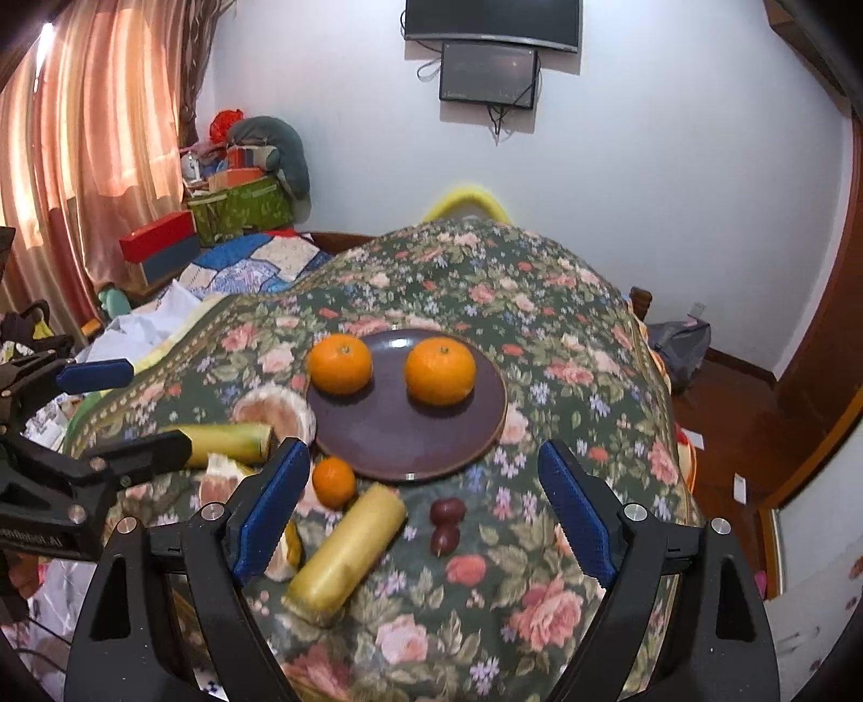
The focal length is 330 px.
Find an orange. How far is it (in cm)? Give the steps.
Pixel: (442, 366)
Edges: (404, 371), (475, 371)
Apparent size = 475 - 404 = 71 px
Real size ~ 6.4 cm
Depth = focal length * real size / apparent size = 330 * 6.4 / 71 = 29.7 cm
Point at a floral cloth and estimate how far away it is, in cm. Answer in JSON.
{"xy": [492, 620], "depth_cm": 17.2}
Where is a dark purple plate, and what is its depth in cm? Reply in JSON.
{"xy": [391, 437], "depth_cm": 29.2}
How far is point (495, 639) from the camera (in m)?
0.162
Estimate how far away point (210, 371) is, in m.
0.325
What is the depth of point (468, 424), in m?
0.299
